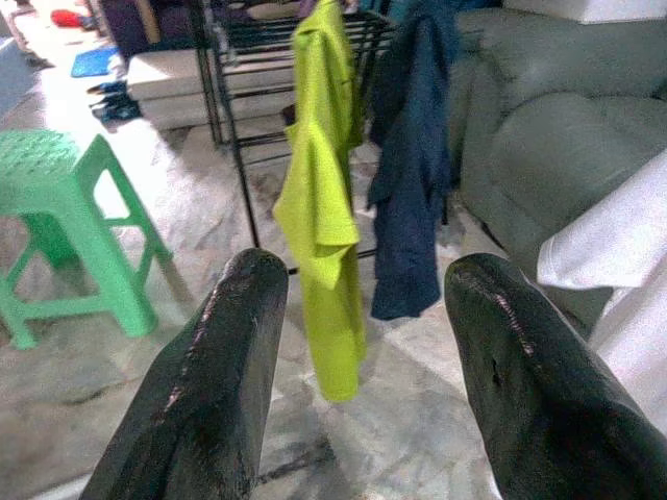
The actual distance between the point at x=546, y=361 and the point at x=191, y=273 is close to 1.196 metres.
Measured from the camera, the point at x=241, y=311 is 0.070 metres away.
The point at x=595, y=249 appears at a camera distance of 0.463 metres.
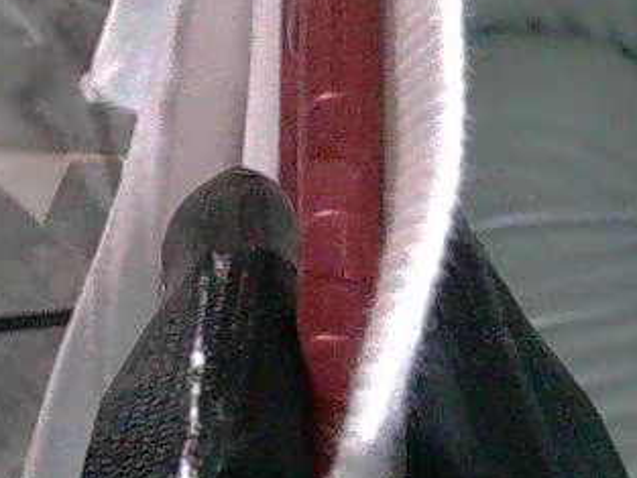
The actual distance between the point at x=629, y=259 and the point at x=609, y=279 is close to 0.024 metres.
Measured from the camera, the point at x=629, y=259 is 0.524 metres away.
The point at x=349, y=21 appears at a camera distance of 0.071 metres.
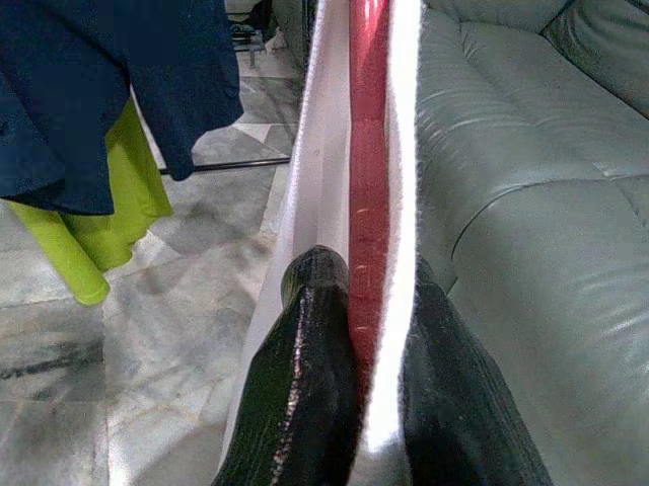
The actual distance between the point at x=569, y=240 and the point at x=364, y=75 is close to 0.594 metres.
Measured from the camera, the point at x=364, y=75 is 0.069 metres away.
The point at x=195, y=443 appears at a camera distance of 0.724 metres.
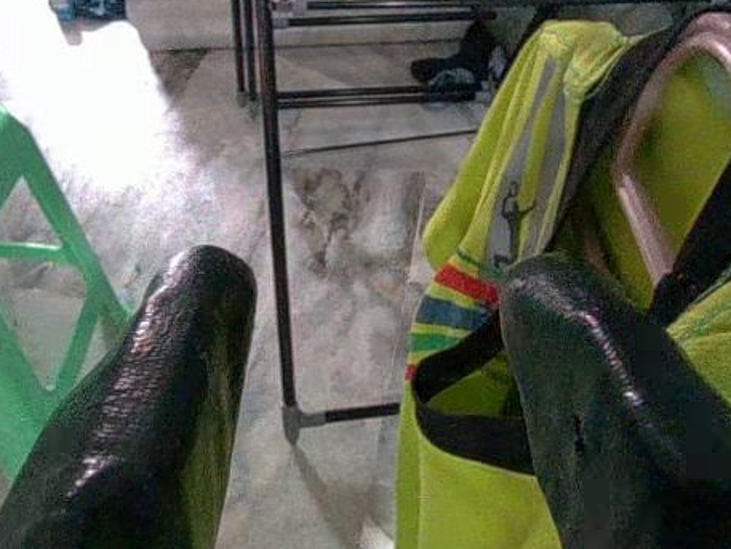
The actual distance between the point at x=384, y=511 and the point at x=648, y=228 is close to 0.720 metres.
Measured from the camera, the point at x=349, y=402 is 0.927 metres away.
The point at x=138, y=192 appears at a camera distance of 1.167 metres.
